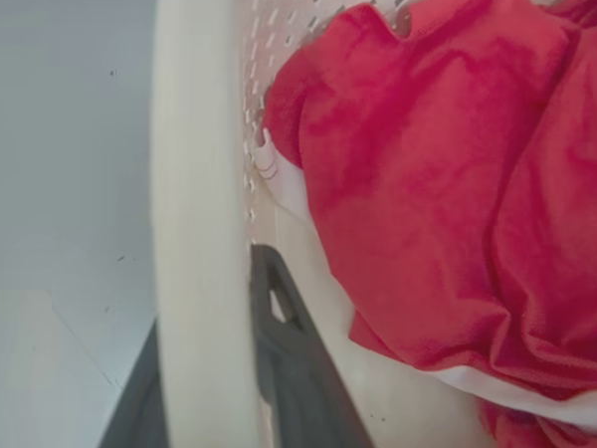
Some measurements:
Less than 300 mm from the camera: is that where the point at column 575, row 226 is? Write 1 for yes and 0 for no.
1
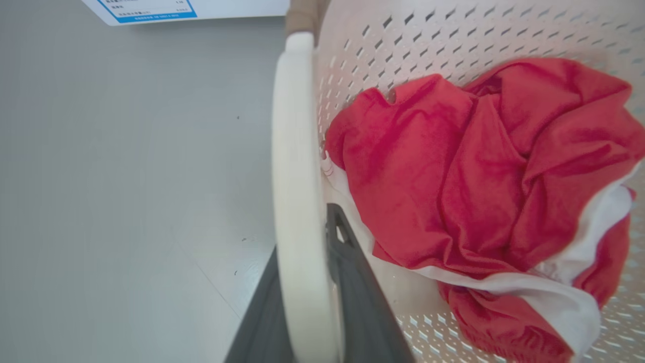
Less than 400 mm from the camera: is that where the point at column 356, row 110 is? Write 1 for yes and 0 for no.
1
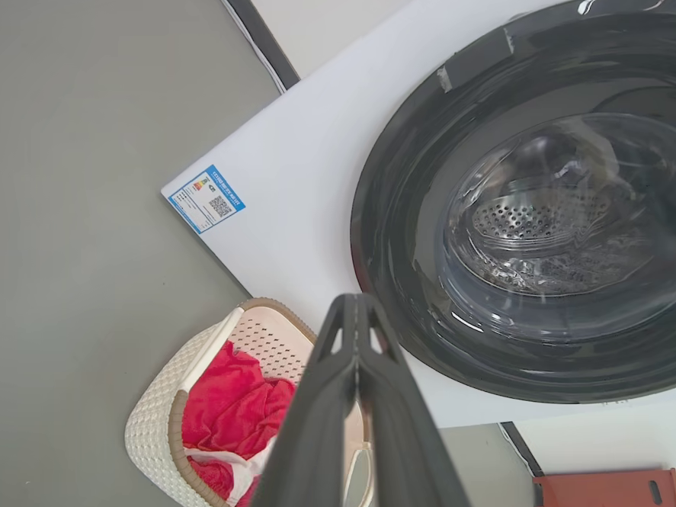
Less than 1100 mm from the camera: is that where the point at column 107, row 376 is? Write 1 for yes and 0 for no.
1
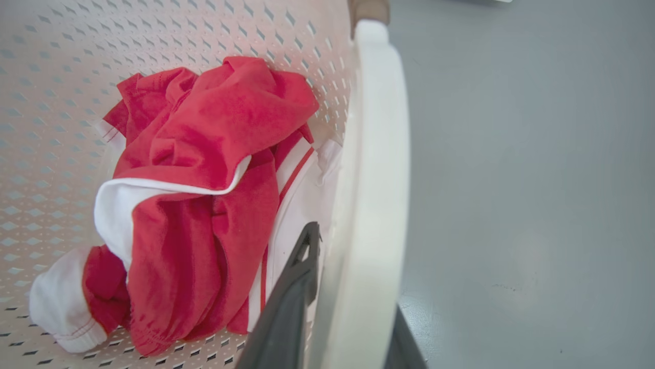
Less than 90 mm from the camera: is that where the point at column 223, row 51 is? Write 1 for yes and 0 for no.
0
